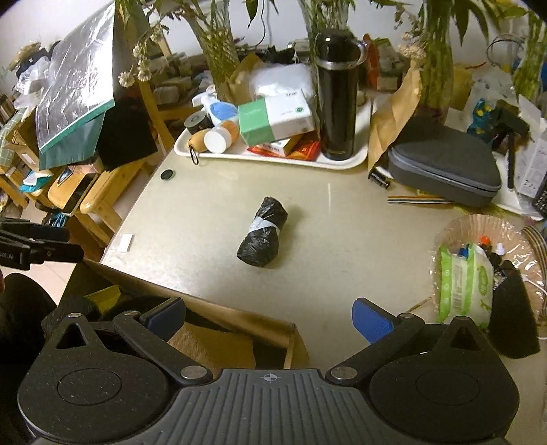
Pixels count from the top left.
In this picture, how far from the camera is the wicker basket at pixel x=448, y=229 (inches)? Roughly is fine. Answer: 13 inches.
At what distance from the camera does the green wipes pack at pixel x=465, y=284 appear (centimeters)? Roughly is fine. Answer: 27 centimeters.
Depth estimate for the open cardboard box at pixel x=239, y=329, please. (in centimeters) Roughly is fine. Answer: 21 centimeters.
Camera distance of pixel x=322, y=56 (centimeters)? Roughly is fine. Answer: 30 centimeters.
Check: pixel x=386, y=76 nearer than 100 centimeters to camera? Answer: Yes.
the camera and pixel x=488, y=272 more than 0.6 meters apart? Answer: No.
